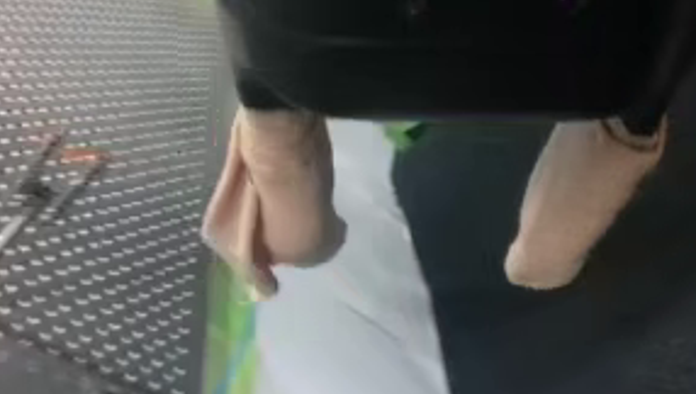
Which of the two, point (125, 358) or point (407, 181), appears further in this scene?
point (407, 181)

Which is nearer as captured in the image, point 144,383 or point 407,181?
point 144,383

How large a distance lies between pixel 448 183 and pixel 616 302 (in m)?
0.32

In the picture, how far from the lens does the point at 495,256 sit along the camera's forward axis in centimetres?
92.7

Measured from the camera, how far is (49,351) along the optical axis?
0.54 meters

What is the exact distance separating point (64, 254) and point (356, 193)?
0.47 metres

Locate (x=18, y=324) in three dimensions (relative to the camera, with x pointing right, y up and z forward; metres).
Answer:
(-0.231, -0.090, 0.538)

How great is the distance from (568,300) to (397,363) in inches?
8.17

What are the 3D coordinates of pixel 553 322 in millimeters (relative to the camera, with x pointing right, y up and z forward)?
(235, -143, 835)

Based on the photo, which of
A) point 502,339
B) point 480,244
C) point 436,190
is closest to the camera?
point 502,339

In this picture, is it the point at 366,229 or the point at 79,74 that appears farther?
the point at 366,229

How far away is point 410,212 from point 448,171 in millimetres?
84

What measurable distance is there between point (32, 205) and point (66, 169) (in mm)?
214

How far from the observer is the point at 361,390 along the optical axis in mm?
750

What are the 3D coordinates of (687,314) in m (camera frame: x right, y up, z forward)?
(0.344, -0.120, 0.736)

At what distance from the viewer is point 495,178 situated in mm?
976

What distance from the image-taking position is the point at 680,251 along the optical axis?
2.533ft

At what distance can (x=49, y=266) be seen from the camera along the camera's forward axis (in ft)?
1.93

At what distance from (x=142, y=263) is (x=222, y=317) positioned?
3.39 inches

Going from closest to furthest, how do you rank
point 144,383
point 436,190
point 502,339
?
1. point 144,383
2. point 502,339
3. point 436,190

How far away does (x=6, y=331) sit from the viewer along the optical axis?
0.53 metres

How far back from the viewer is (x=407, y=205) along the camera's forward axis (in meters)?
1.08

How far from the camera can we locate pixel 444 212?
3.351 feet
